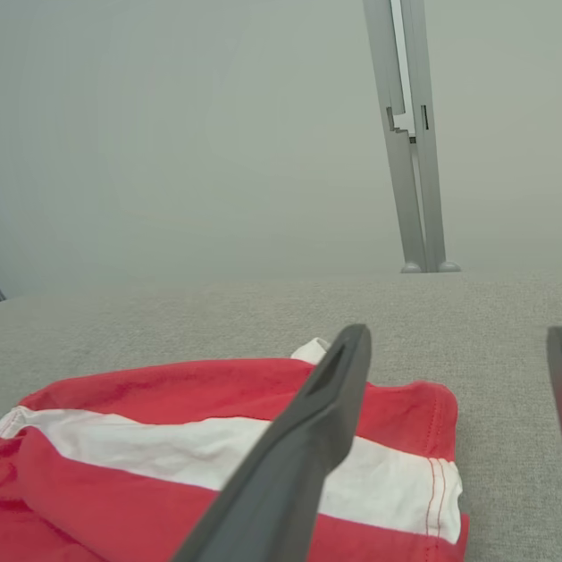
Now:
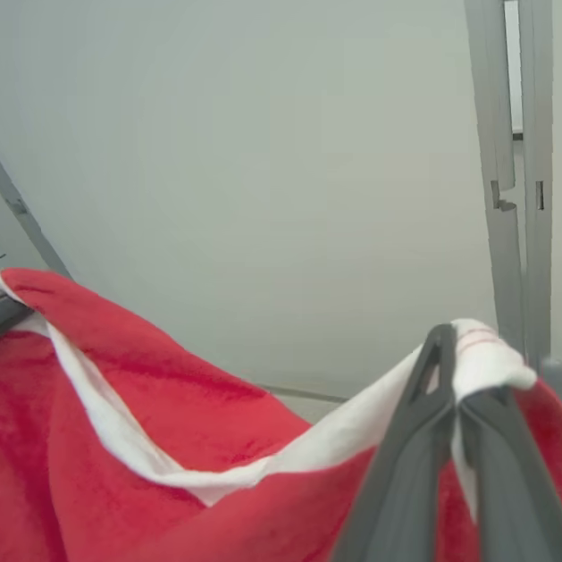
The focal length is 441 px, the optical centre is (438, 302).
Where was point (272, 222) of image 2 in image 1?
[195, 161]
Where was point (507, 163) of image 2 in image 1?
[398, 92]
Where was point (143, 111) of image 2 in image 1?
[65, 60]
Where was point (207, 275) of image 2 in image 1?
[126, 223]
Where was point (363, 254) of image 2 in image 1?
[281, 184]
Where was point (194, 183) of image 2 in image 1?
[115, 129]
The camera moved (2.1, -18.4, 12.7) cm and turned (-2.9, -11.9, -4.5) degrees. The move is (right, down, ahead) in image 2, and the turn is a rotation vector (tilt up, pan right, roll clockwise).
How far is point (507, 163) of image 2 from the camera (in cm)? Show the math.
Same point in image 1: (398, 92)
Lens distortion: small
Corrected for the turn = (398, 92) rotated by (2.9, 11.9, 4.5) degrees = (508, 63)
Parallax in y = 63 - 163 = -100 px
Pixels from centre = 63 - 302 = -239 px
Depth = (focal length × move down - pixels from centre × move ahead) / parallax = (441 × (-18.4) - (-239) × 12.7) / (-100) = (-8114.4 - (-3035.3)) / (-100) = -5079.1 / (-100) = 50.8 cm
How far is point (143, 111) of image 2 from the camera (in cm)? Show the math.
Same point in image 1: (65, 60)
Lens distortion: too large to triangulate
Estimated depth ≈ 63.5 cm
